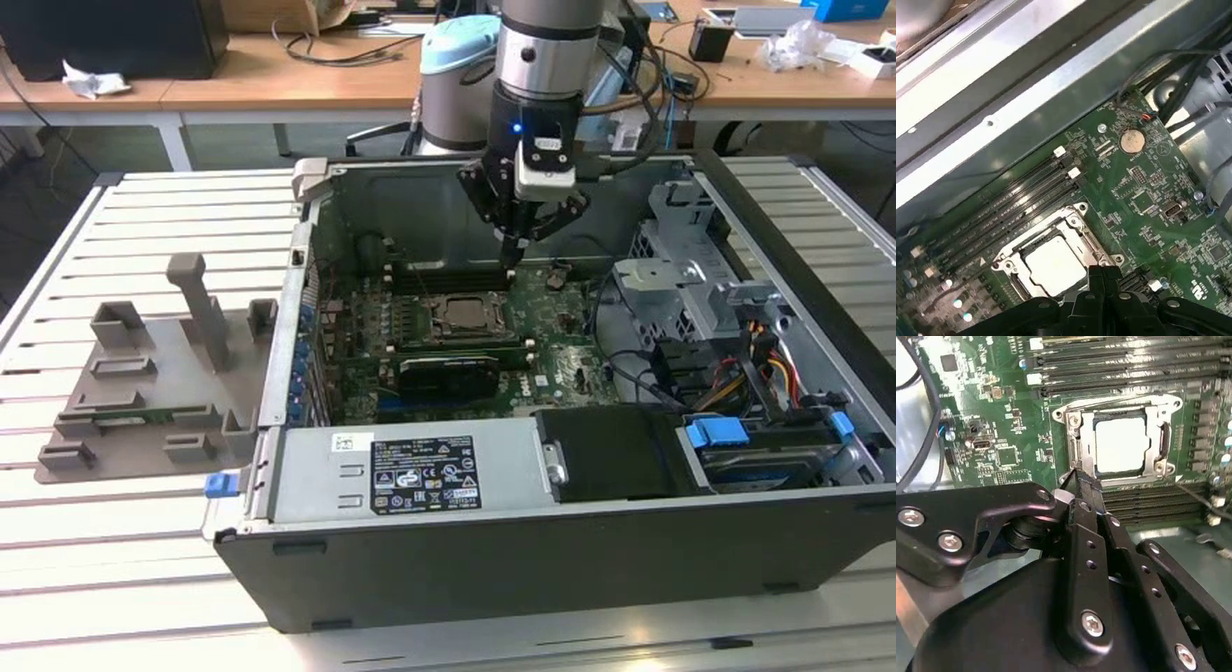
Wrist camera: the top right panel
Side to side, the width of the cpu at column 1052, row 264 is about 1.7 inches.
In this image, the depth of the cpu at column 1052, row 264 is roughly 9.4 inches.
